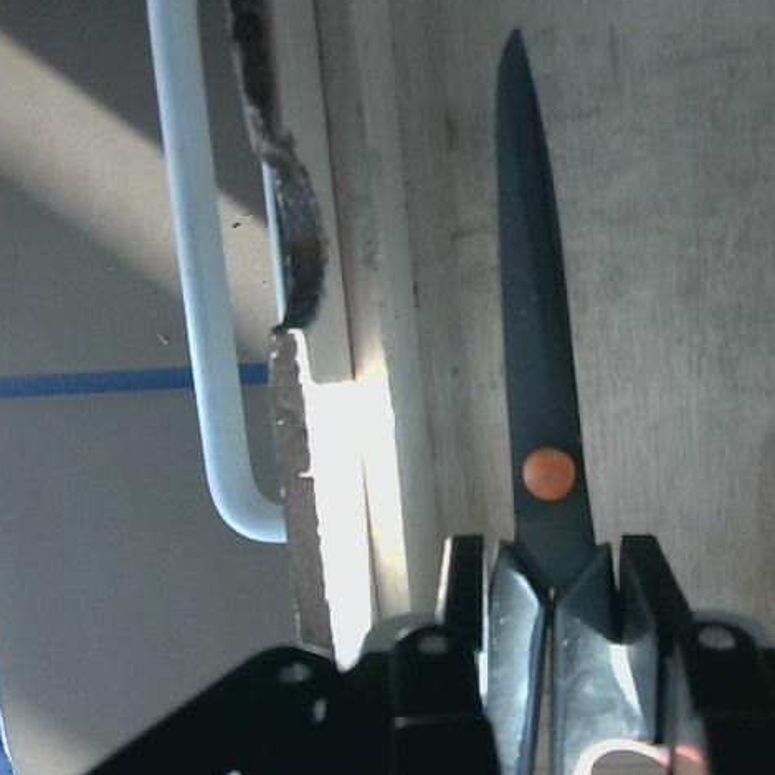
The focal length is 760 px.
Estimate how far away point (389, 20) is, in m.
0.215
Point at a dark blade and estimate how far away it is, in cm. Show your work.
Pixel: (556, 534)
Opposite edges: (523, 43), (557, 585)
Size in pixels = √((557 - 523)² + (585 - 43)²) = 543 px
True size ≈ 10.0 cm
Depth = focal length × true size / size in pixels = 760 × 10.0 / 543 = 14.0 cm
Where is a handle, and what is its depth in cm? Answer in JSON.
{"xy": [253, 518], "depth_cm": 21.5}
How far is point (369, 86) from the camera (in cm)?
19.4
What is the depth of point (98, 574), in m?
0.350
